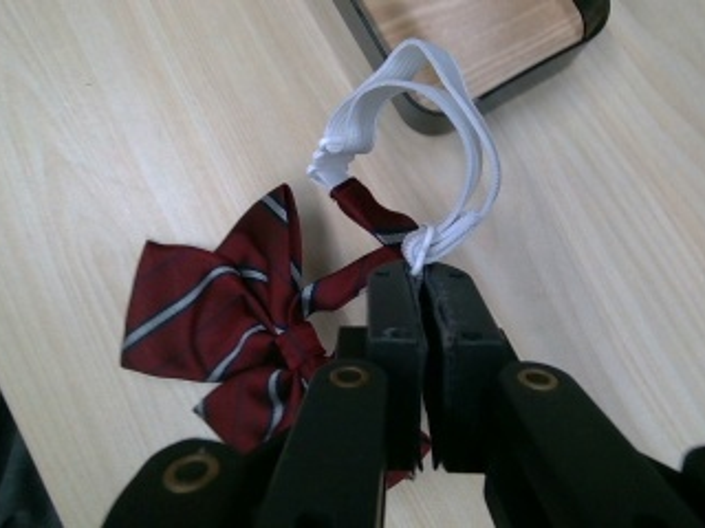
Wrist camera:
What distance separates the red bow at (230, 320) from the camera?
(a) 21 cm (b) 13 cm (c) 8 cm

a

What distance separates the spot at (664, 346) from the camera?
(a) 22 cm (b) 11 cm

a

What distance separates the spot at (256, 218) from the camera?
(a) 14 cm (b) 6 cm (c) 21 cm (d) 10 cm

c

